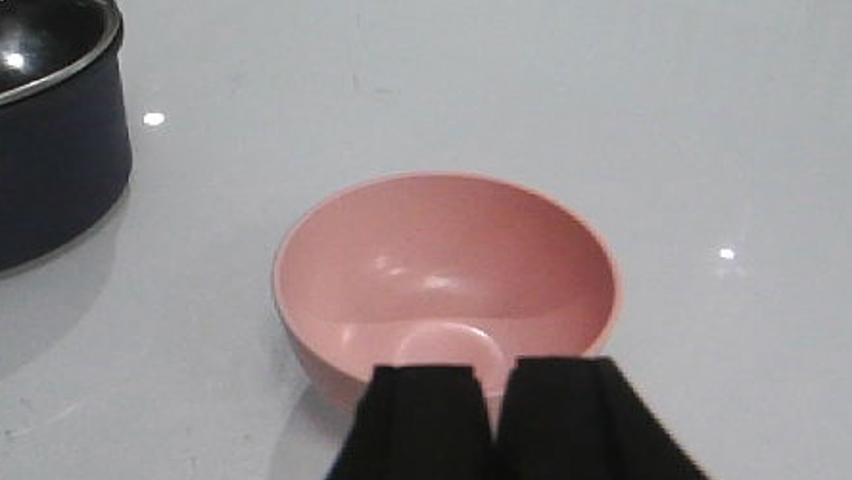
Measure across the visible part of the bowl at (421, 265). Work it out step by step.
Real size ≈ 13.0 cm
Edges: (272, 287), (618, 296)
Apparent size = √((618 - 272)² + (296 - 287)²) = 346 px
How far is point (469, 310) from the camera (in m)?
0.413
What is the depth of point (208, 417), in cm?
36.9
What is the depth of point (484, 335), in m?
0.403
